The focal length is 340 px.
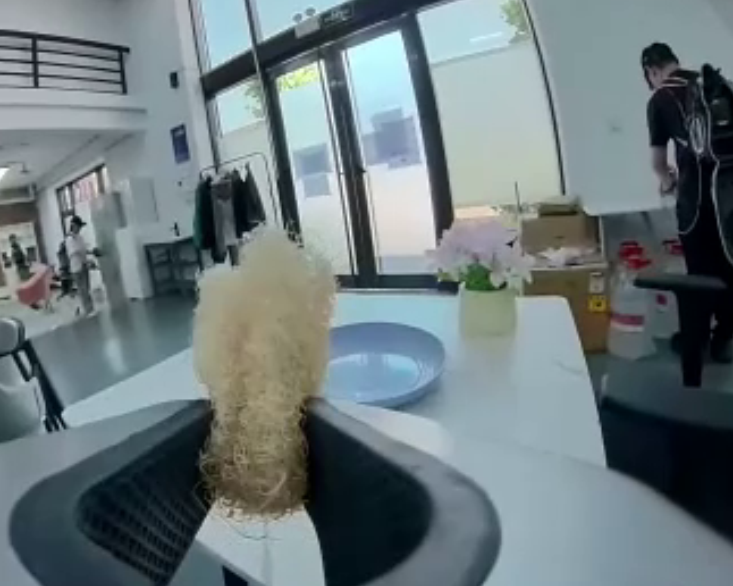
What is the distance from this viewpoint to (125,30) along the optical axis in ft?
10.33

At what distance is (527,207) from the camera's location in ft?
8.16

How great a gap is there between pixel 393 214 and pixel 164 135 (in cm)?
302.8

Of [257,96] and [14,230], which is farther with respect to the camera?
[14,230]

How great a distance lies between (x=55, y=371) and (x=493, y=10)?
463.1cm

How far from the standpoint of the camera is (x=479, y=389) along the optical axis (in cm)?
49.0

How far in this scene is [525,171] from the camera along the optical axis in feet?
8.60

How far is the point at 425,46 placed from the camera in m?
2.55

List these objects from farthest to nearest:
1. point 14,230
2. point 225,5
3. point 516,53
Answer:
1. point 14,230
2. point 225,5
3. point 516,53

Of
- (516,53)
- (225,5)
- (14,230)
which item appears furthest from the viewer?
(14,230)

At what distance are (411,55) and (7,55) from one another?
4.53 m

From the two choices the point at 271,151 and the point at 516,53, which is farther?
the point at 271,151

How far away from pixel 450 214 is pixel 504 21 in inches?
64.52

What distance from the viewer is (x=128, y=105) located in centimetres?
327.1

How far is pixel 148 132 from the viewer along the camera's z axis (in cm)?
356.1

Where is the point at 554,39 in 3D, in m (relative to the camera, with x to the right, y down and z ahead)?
(1.429, -1.632, 1.981)

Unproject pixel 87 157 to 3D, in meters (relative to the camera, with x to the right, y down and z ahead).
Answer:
(-4.429, -2.106, 3.997)

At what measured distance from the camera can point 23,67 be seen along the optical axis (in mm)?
2077

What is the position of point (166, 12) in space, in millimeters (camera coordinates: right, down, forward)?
(-2286, -3490, 2853)

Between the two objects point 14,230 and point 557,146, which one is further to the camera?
point 14,230

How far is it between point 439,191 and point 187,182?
286.7 cm

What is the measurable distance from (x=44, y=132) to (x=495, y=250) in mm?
4743

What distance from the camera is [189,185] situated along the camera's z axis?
11.642 feet
